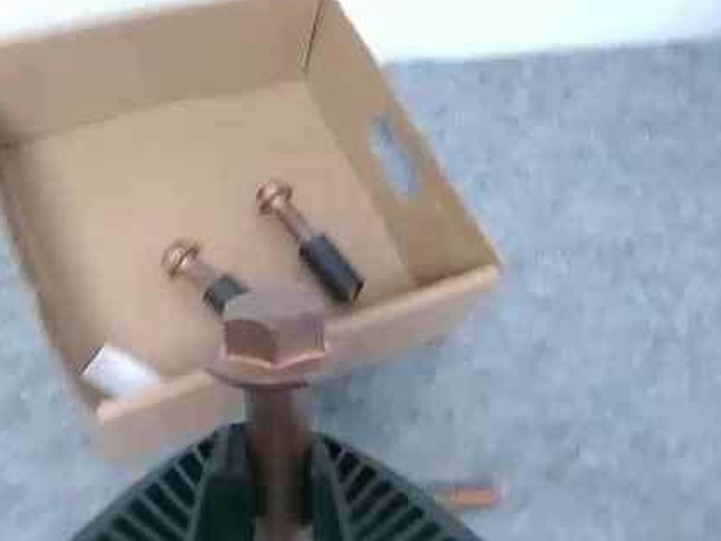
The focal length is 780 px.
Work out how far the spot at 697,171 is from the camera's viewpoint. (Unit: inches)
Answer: 20.5 in
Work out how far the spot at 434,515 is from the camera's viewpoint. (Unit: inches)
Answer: 4.1 in
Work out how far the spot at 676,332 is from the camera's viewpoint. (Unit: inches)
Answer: 17.8 in
